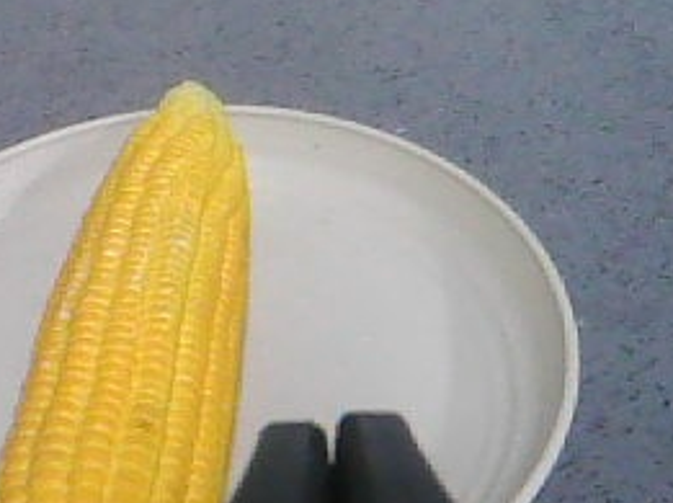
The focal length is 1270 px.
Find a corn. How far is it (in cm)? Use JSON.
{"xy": [112, 475], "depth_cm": 26.4}
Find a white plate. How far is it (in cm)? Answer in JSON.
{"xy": [411, 300], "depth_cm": 37.2}
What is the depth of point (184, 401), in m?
0.287
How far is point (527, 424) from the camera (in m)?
0.323
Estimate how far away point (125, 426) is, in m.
0.274
